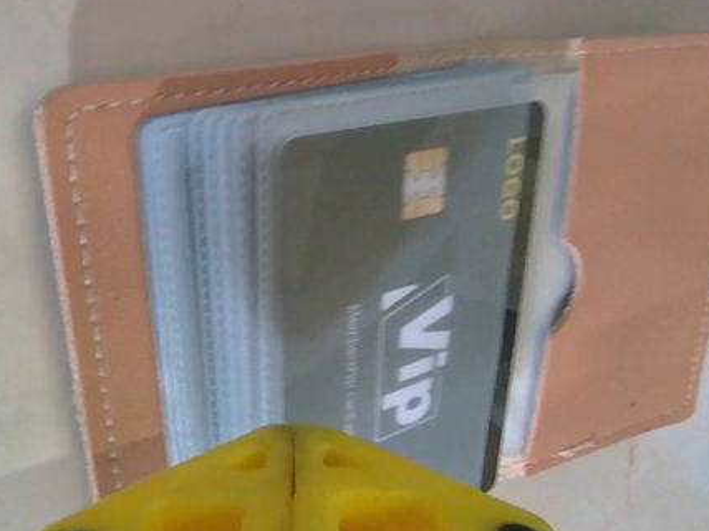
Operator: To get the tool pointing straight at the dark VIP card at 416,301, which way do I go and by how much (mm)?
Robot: 21 right, then 11 up
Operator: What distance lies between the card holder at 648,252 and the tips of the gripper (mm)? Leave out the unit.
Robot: 105
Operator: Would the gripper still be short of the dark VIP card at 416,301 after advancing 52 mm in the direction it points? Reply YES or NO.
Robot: NO.
